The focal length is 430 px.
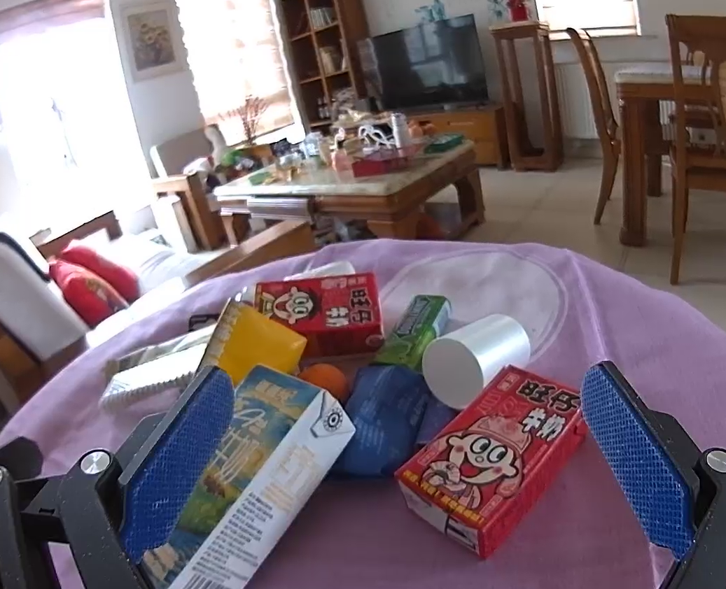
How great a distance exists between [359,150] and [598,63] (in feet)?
4.427

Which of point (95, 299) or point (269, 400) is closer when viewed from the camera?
point (269, 400)

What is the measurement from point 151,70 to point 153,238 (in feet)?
4.706

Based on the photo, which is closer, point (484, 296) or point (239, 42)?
point (484, 296)

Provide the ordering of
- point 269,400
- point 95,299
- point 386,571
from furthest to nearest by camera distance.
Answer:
1. point 95,299
2. point 269,400
3. point 386,571

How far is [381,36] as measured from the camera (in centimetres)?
330.5

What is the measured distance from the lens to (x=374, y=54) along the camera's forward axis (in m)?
3.439

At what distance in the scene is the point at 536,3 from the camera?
2.567 meters

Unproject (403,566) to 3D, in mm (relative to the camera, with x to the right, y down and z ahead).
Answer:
(14, 113, 154)

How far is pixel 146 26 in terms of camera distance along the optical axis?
110.40 inches

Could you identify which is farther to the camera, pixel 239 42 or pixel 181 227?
pixel 239 42

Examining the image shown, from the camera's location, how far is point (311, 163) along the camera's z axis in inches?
93.67

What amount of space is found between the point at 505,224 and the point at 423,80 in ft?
5.932

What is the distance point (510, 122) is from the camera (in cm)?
283.1

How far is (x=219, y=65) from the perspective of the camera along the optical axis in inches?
133.64

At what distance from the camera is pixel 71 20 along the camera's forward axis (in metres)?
2.330

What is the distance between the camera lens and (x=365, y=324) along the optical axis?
0.882ft

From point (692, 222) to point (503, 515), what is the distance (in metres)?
2.209

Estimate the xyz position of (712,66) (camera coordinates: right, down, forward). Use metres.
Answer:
(1.073, -0.686, 0.875)

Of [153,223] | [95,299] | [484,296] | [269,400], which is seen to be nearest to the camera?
[269,400]

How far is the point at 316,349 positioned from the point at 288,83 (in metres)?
4.357

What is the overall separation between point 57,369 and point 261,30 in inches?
157.48

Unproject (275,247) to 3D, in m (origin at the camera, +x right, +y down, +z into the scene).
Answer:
(-0.218, -0.115, 1.065)
